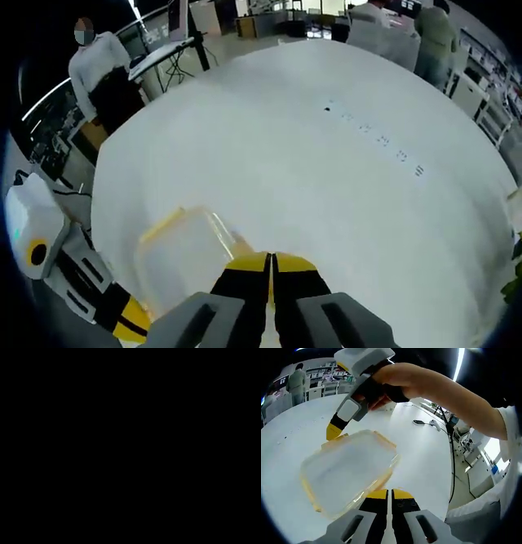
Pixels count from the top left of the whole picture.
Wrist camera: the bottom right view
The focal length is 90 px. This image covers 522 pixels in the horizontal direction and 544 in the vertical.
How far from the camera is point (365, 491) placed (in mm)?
160

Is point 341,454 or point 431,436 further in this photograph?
point 431,436

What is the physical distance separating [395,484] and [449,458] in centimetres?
35.0

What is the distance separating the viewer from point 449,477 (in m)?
0.268

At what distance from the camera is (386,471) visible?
0.214m

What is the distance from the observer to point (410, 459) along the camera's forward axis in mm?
275

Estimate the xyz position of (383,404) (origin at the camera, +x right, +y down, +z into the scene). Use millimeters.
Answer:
(-13, -89, 153)

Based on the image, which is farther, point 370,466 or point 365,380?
point 370,466

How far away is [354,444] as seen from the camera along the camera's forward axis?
0.248 metres

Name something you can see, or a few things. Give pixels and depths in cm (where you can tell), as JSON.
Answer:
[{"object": "clear container", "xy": [348, 470]}, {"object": "white table", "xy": [424, 458], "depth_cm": 30.3}]

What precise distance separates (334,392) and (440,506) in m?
3.202

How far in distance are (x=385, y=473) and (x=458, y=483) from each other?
2095 mm

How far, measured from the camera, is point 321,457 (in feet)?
0.567

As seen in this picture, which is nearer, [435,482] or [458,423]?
[435,482]

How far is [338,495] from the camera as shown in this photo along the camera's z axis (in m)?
0.131

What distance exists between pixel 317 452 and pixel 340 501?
152 millimetres

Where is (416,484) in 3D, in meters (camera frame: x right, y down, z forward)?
(0.071, 0.094, 0.211)

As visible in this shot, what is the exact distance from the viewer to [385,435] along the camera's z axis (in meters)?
0.331
